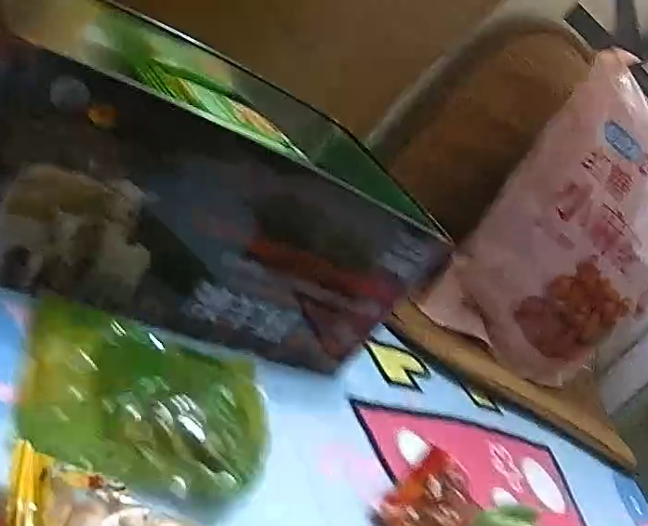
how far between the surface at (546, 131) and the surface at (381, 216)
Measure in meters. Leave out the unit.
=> 0.252
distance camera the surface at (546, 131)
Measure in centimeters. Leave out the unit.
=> 46.4
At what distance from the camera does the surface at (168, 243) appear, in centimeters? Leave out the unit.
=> 23.3
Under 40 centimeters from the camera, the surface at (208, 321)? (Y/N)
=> Y
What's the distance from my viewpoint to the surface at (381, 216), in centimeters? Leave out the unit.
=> 26.6
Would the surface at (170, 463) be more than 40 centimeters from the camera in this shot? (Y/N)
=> N
